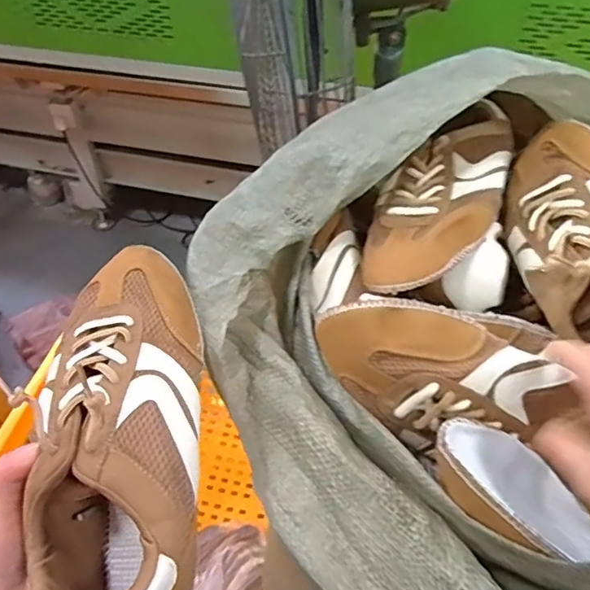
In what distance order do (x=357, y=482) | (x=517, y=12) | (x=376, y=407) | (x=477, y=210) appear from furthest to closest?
1. (x=517, y=12)
2. (x=477, y=210)
3. (x=376, y=407)
4. (x=357, y=482)

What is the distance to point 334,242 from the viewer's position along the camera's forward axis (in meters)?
0.47

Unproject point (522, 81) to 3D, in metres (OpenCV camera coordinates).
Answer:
(0.179, -0.170, 0.431)

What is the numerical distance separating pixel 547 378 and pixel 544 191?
0.17 meters

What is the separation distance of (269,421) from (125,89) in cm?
146.6

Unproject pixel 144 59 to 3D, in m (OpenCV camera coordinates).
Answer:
(-0.411, -0.640, 1.394)

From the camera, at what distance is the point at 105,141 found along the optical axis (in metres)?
1.78

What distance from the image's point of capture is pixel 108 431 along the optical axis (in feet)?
0.97

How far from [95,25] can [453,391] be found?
4.408ft

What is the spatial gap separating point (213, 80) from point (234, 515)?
1.17 m

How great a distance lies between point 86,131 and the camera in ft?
5.63

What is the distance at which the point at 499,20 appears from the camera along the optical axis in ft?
3.61

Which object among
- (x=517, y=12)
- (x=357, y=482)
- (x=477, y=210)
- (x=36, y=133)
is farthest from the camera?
(x=36, y=133)

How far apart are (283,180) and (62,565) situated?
33.4 cm

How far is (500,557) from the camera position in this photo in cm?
31.2

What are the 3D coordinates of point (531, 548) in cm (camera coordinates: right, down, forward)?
(12.3, 13.2, 28.9)

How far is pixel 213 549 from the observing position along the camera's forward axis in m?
0.93

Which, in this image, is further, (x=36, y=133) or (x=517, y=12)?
(x=36, y=133)

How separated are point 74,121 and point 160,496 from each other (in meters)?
1.66

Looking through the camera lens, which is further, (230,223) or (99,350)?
(230,223)

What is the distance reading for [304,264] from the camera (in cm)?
47.3

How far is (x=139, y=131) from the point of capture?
175.6 cm

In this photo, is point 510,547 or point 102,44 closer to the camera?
point 510,547
